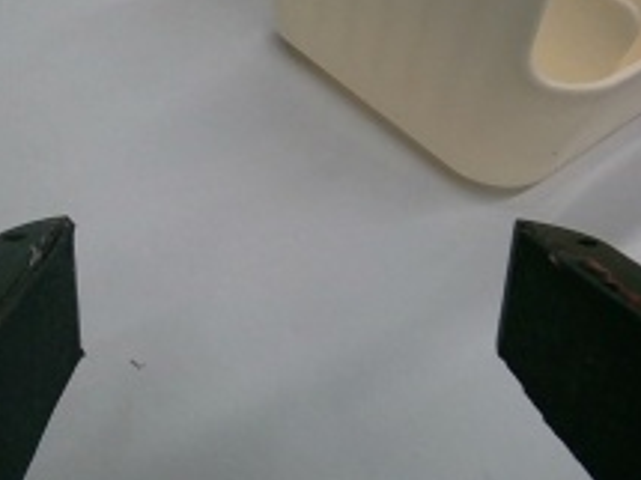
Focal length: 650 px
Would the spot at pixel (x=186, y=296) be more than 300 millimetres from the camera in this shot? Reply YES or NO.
NO
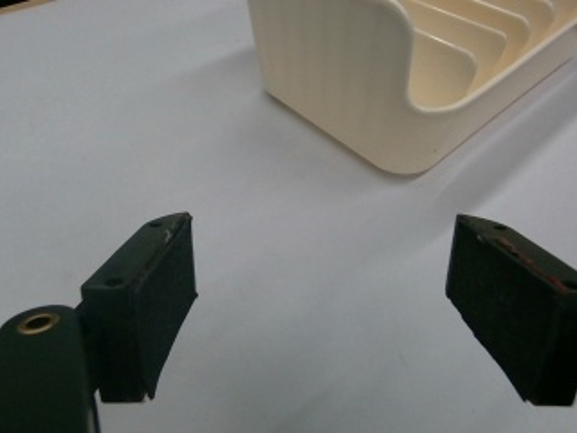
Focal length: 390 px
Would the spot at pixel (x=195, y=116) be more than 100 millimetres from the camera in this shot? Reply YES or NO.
YES
